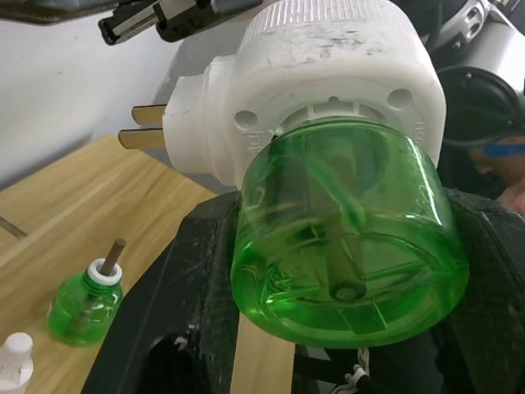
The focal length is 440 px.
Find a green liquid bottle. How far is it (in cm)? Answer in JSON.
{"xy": [350, 261], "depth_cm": 7.4}
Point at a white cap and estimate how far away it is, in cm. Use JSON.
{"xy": [1, 376], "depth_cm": 22.9}
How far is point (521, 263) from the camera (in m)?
0.06
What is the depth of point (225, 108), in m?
0.10
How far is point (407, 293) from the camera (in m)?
0.08
